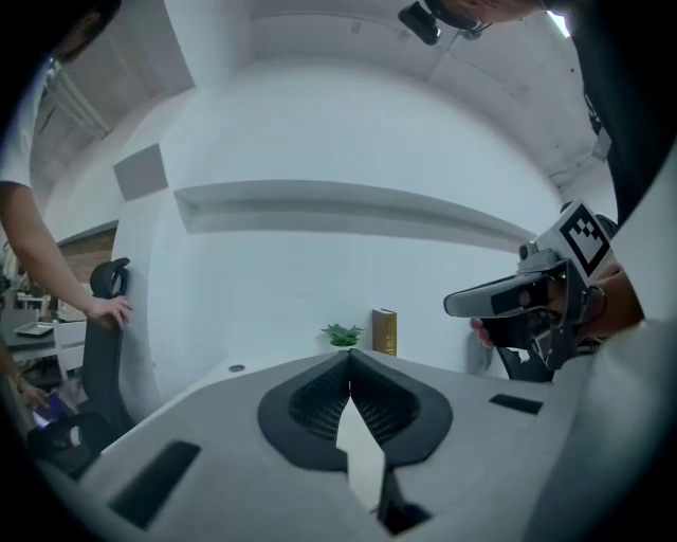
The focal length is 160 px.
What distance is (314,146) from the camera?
0.581 m

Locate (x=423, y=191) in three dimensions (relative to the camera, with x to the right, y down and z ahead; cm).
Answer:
(37.2, -36.0, 63.2)

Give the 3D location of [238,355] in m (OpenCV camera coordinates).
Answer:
(-0.447, 0.368, 0.578)

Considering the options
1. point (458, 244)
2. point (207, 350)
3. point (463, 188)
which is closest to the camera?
point (207, 350)

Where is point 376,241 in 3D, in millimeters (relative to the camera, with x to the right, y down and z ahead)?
(164, -136, 736)

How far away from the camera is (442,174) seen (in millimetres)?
669

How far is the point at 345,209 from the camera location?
0.731 m

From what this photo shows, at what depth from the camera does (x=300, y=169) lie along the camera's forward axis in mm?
557

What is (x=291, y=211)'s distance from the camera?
2.267ft

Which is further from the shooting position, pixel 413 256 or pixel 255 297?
pixel 413 256

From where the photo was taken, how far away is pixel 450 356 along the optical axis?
726 mm

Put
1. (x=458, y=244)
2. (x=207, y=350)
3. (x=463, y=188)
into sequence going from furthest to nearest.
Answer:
(x=458, y=244) > (x=463, y=188) > (x=207, y=350)

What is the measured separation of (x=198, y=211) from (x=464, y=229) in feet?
4.984

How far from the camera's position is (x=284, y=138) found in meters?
0.567

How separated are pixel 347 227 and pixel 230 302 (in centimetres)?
62.2

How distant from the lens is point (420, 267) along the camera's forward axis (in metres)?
0.758

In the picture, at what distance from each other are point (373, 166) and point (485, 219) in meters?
0.787

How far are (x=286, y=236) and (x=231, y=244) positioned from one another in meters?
0.258

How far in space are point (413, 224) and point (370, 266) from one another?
0.334 m

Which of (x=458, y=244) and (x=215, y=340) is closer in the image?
(x=215, y=340)

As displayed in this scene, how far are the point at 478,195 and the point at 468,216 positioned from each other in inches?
5.57

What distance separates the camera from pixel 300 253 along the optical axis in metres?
0.676
